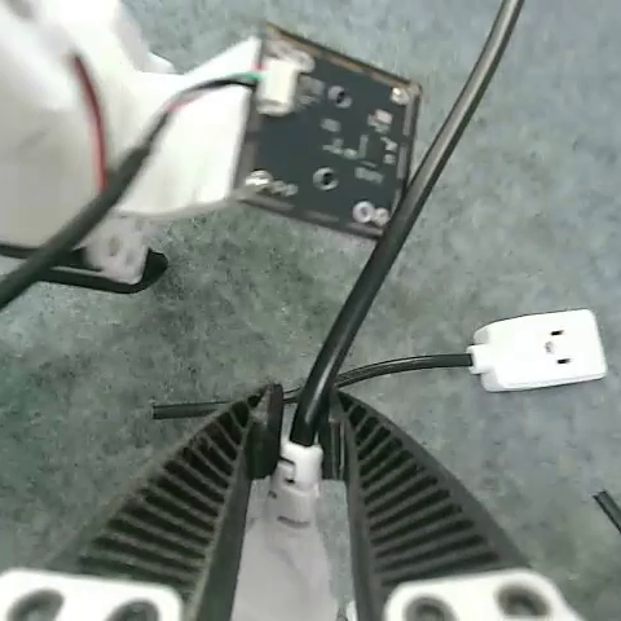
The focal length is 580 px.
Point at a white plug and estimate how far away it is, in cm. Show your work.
Location: (525, 352)
Opposite edges: (472, 359), (600, 342)
Apparent span = √((600 - 472)² + (359 - 342)²) = 129 px
Real span ≈ 5.5 cm
Distance from the camera = focal length × real span / apparent span = 580 × 5.5 / 129 = 24.7 cm
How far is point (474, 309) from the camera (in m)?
0.261
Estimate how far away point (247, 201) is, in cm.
11.5
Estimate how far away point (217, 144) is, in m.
0.119
